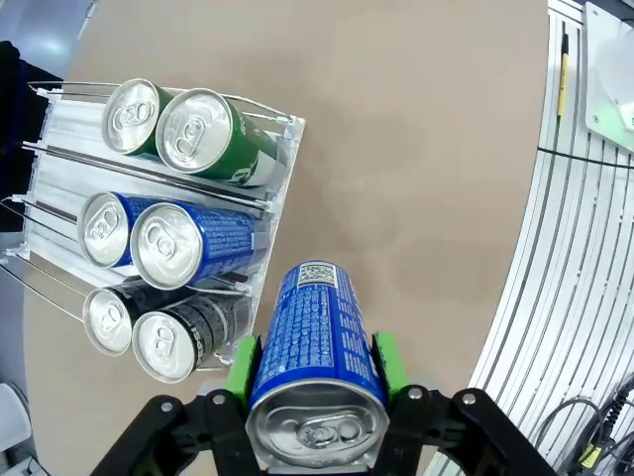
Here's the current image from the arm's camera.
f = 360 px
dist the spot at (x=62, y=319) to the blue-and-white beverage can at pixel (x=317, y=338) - 17.6in.
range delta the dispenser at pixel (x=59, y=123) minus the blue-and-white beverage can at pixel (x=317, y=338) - 9.8in.
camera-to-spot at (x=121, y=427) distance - 15.2in.
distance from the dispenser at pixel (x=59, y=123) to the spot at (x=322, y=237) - 15.2in.
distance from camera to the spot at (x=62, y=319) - 15.4in.
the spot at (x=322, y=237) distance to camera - 13.2in.
